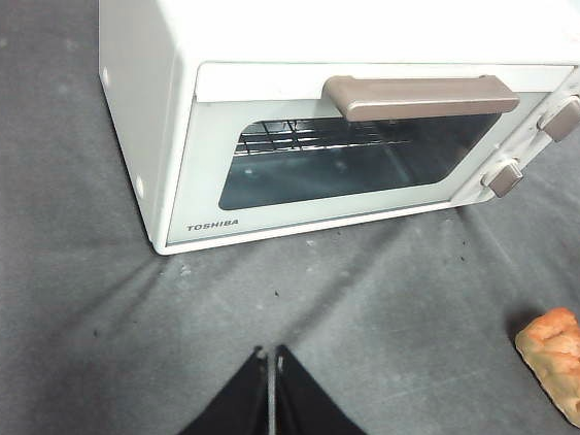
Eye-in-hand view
Q1. What forward advance puts the fingertips level with the bread at (x=554, y=345) in cm?
A1. 23.9 cm

Q2. Would you say the bread at (x=554, y=345) is left or right of the gripper?
A2. Right

Q3. Along the gripper frame's vertical axis, how far is the bread at (x=554, y=345) from where the gripper points in cm?
A3. 15.1 cm down

